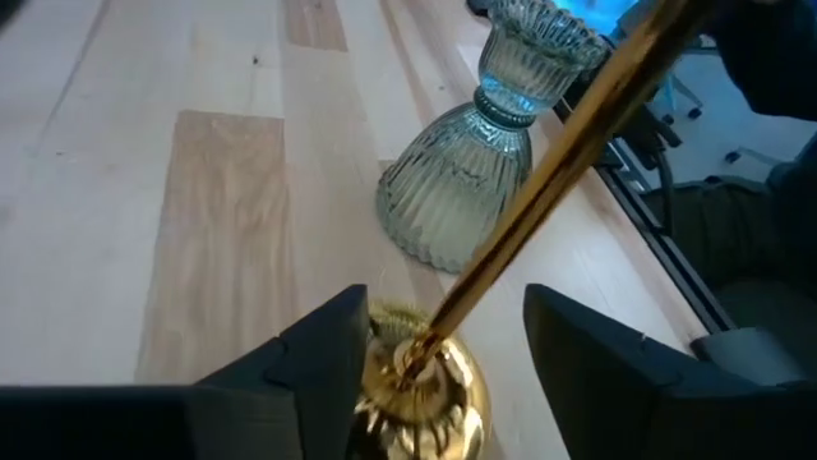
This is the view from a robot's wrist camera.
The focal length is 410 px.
* **jaw alignment to the gold stem (mm):** right 15 / up 58
* **Tool tip up/down in camera frame to the gold holder at (424, 406):** down
* **the gold holder at (424, 406) depth along approach from the jaw tips (mm):** 6
